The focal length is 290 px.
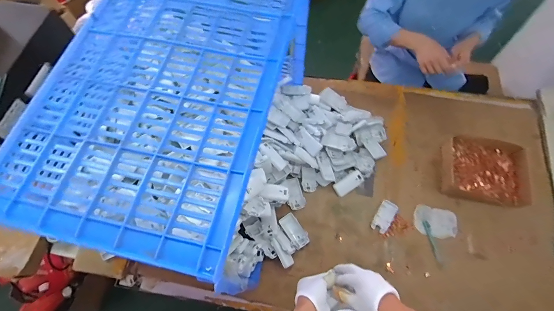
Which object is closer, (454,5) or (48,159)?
(48,159)

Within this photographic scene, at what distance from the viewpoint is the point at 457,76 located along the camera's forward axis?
3.574 feet

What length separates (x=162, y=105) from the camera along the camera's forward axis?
502 millimetres

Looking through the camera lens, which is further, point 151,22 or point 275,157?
point 275,157

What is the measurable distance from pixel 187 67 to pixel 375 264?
664 millimetres

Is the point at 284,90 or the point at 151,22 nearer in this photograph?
the point at 151,22

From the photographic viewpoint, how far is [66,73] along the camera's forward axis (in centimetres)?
54.9

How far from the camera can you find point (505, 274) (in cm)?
74.0

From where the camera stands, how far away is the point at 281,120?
0.892 m

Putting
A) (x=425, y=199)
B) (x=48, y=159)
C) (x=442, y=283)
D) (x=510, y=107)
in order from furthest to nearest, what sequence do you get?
1. (x=510, y=107)
2. (x=425, y=199)
3. (x=442, y=283)
4. (x=48, y=159)

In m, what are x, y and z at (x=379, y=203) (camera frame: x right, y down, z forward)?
(0.288, 0.136, 0.822)

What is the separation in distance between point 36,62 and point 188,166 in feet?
2.073

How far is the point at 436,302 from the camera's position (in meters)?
0.720

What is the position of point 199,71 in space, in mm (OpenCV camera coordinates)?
(-140, -153, 533)

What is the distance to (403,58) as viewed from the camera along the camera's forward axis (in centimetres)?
108.8

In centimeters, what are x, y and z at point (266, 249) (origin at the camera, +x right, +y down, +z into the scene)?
(-2.9, 24.8, 77.0)

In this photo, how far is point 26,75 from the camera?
2.427ft

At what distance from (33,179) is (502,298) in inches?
40.14

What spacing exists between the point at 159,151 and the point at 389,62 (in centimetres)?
97.6

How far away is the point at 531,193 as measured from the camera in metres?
0.776

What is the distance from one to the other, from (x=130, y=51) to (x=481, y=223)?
3.083ft

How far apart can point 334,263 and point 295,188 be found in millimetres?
229

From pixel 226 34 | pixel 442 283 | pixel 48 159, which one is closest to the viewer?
pixel 48 159
